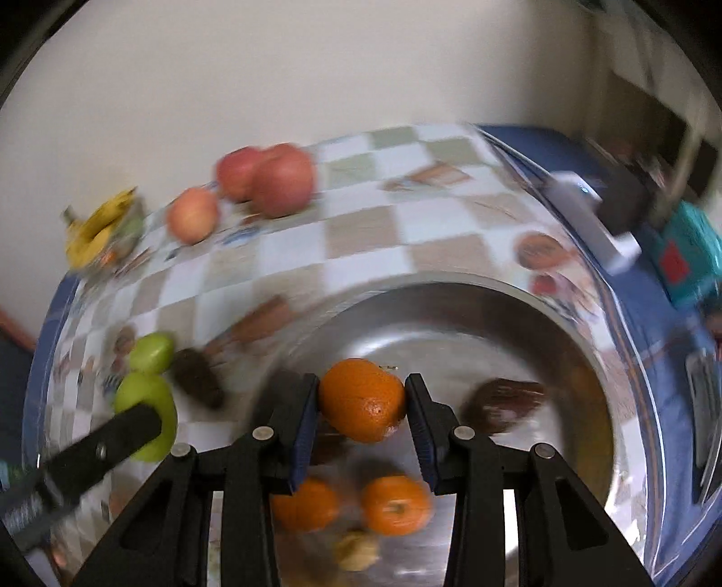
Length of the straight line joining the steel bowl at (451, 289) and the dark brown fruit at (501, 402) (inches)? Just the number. 3
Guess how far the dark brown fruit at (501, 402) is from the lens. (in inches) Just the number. 5
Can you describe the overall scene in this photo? A black gripper holds an orange fruit above a large metal bowl that has more fruit in it. The bowl sits on a table with a checked cloth, and other fruit, including green, reddish and yellow pieces, is spread around the left and far sides. A pale wall is behind the table.
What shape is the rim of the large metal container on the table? Round
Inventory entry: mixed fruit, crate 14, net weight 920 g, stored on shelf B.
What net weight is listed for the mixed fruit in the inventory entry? 920 g
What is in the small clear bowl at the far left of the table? It holds yellow bananas.
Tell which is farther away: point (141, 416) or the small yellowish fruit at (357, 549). small yellowish fruit at (357, 549)
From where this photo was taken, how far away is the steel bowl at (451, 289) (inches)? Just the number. 7
